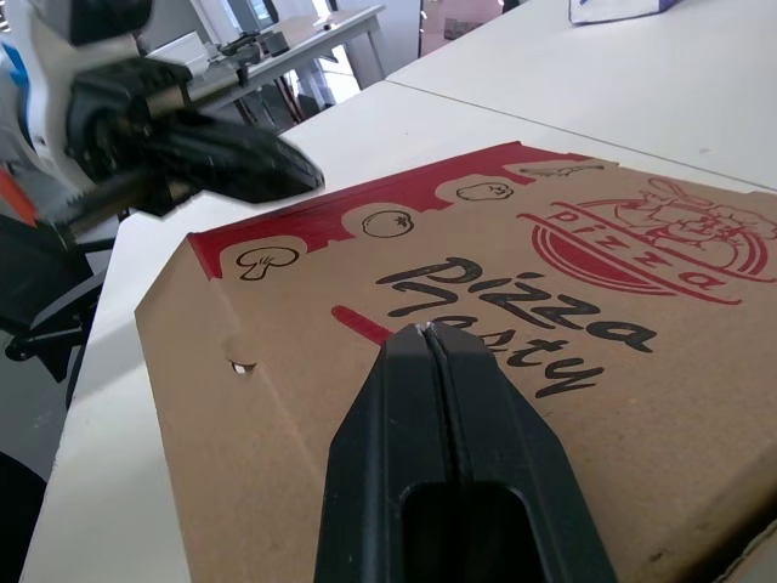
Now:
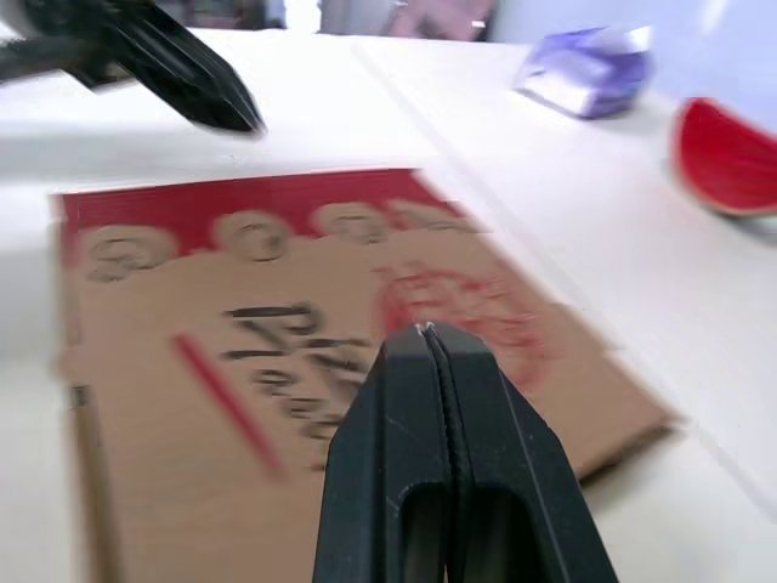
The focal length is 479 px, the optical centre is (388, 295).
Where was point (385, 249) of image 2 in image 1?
[518, 200]
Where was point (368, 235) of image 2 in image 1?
[495, 194]
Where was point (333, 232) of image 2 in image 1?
[457, 200]
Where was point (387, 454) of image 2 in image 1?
on the gripper
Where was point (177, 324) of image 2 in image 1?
[334, 300]
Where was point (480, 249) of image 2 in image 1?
[620, 178]
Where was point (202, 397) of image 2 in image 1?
hidden
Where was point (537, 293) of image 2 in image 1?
[712, 193]
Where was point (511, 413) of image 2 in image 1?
on the gripper
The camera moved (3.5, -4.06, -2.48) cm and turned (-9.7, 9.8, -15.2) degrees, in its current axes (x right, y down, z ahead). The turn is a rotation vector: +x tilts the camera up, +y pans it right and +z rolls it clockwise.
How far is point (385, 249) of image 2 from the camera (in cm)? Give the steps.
Match in image 1: (518, 200)
Lens distortion: small
With the camera's turn undone = (518, 200) rotated by (9.7, -9.8, 15.2) degrees = (469, 146)
Parallax in y = 146 - 249 = -103 px
Pixels from centre = 146 - 295 = -149 px
Depth = (focal length * move down - pixels from centre * move ahead) / parallax = (479 * (-4.06) - (-149) * (-2.48)) / (-103) = (-1944.74 - 369.52) / (-103) = -2314.26 / (-103) = 22.5 cm
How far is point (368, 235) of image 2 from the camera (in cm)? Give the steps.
Match in image 1: (495, 194)
Lens distortion: small
With the camera's turn undone = (495, 194) rotated by (9.7, -9.8, 15.2) degrees = (449, 132)
Parallax in y = 132 - 235 = -103 px
Pixels from centre = 132 - 295 = -163 px
Depth = (focal length * move down - pixels from centre * move ahead) / parallax = (479 * (-4.06) - (-163) * (-2.48)) / (-103) = (-1944.74 - 404.24) / (-103) = -2348.98 / (-103) = 22.8 cm
